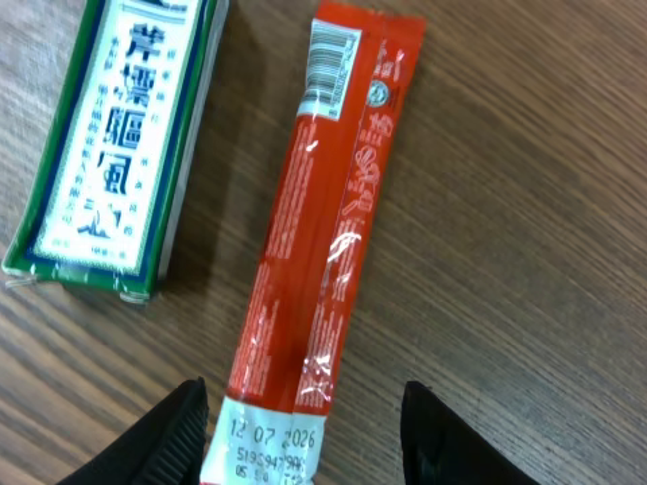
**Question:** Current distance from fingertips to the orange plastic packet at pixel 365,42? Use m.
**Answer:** 0.104 m

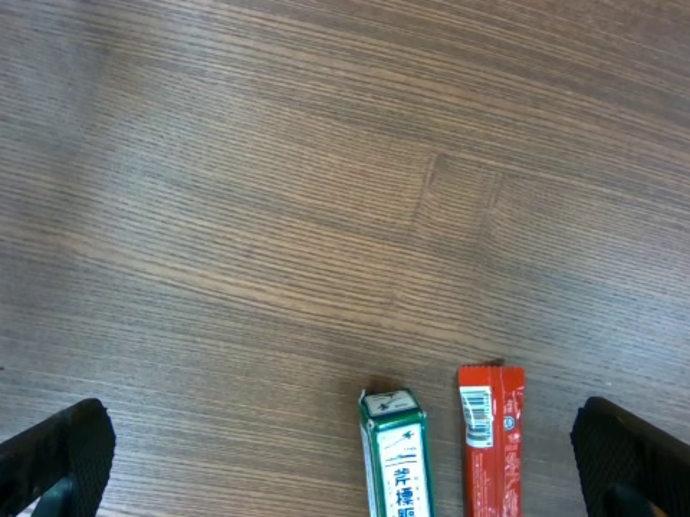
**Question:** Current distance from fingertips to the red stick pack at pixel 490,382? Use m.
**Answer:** 0.174 m

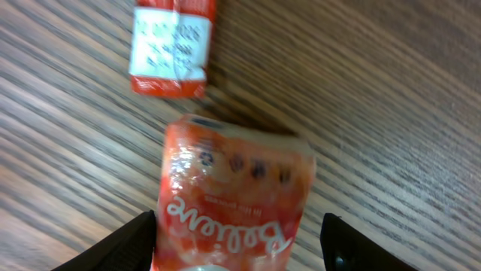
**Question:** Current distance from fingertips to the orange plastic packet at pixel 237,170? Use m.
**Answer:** 0.028 m

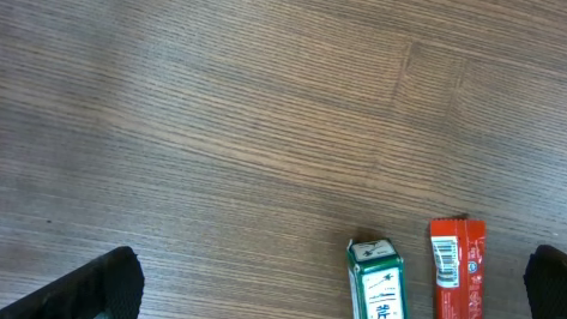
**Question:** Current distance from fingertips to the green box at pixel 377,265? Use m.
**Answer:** 0.136 m

